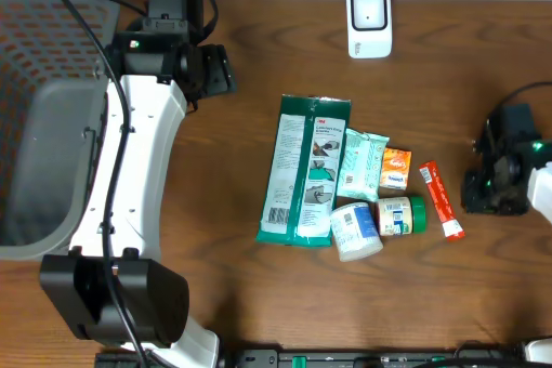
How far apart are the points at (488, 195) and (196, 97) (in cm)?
44.9
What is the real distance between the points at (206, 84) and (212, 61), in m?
0.034
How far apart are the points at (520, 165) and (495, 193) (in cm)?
12.4
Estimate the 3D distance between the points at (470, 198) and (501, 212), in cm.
5.6
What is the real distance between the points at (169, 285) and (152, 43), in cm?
23.8
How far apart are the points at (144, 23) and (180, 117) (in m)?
0.124
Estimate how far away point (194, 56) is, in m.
0.528
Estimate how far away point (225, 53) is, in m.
0.705
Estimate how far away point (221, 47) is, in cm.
70.3
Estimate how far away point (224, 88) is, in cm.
68.4
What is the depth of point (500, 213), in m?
0.781
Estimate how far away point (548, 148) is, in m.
0.606
